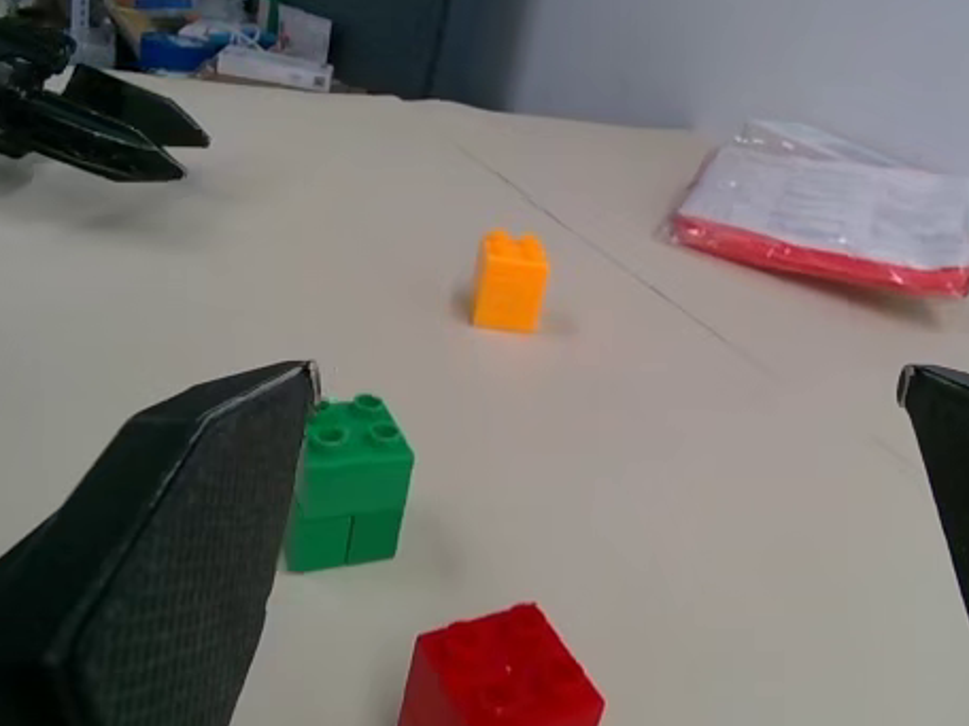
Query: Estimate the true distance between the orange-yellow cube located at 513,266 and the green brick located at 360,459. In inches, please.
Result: ~7 inches
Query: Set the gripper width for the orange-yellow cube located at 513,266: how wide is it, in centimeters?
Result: ~3 centimeters
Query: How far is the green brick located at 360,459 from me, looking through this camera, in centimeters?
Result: ~23 centimeters
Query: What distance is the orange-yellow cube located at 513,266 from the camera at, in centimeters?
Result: ~39 centimeters
